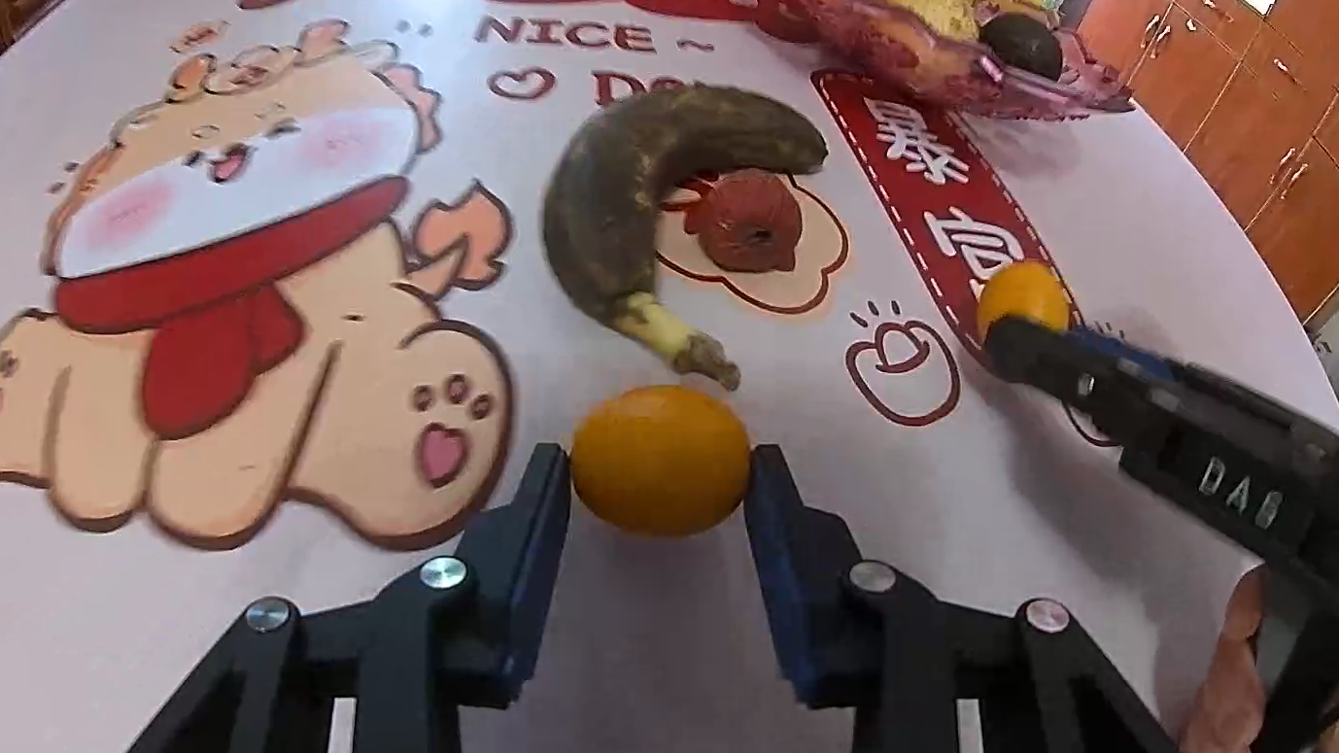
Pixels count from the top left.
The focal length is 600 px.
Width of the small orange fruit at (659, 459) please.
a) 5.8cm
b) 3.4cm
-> b)
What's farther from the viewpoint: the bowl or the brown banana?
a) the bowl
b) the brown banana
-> a)
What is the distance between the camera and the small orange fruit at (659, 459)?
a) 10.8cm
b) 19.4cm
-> a)
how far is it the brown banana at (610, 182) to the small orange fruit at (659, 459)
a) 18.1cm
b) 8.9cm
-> b)
